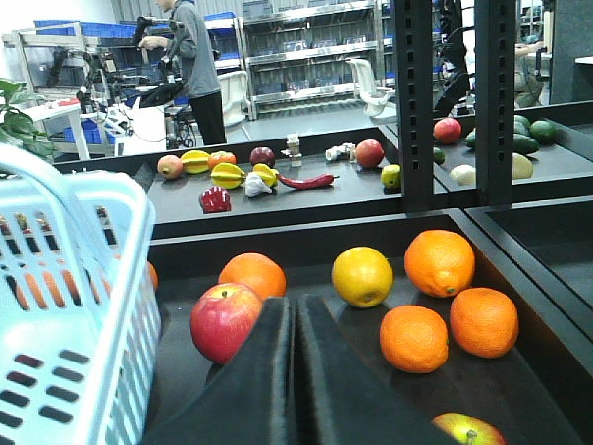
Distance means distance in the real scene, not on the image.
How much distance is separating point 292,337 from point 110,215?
1.043 feet

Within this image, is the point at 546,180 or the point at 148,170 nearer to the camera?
the point at 546,180

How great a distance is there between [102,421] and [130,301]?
0.249 ft

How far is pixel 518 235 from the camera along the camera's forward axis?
31.30 inches

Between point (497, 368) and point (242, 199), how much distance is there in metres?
0.811

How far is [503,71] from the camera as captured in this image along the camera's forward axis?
74.0 cm

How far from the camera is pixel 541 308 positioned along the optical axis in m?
0.514

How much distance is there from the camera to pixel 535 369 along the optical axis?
0.521m

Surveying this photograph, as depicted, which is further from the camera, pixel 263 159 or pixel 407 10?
pixel 263 159

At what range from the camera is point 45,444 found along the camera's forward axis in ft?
1.281

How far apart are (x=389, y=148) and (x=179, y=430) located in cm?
134.9

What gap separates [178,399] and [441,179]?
0.652 m

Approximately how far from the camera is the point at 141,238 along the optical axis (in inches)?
13.19

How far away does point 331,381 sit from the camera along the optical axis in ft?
0.264

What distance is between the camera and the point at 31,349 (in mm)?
459

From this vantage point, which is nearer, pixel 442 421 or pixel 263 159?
pixel 442 421

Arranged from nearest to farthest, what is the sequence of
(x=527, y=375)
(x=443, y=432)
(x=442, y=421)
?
(x=443, y=432) → (x=442, y=421) → (x=527, y=375)

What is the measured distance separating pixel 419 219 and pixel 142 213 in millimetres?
553

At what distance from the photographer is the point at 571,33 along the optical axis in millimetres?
2831

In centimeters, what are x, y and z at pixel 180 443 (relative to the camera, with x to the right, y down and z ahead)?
(-1.5, 2.8, 6.2)

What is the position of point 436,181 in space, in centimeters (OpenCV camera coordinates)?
(27.5, -8.1, 96.5)

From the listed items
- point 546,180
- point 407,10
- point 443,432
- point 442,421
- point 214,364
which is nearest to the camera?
point 443,432

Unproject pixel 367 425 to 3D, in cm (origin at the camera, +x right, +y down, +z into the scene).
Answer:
(1.0, 2.8, 6.8)
